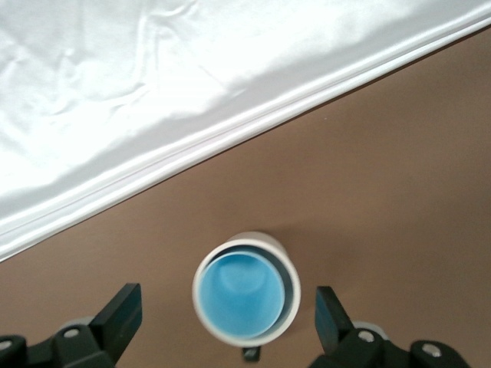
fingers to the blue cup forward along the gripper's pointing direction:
5.4 inches
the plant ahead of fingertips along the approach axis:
plant not visible
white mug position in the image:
201,270
